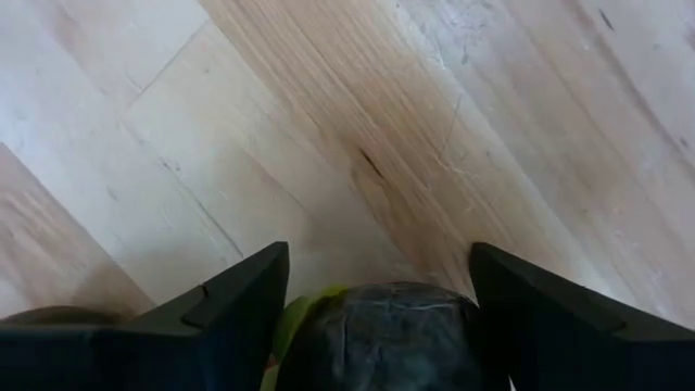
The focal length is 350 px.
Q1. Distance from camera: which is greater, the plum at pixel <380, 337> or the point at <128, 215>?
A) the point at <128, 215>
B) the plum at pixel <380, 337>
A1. A

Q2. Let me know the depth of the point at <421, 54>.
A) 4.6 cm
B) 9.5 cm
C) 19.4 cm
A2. B

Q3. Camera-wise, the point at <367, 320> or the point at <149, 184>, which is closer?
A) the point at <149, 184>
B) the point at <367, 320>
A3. B

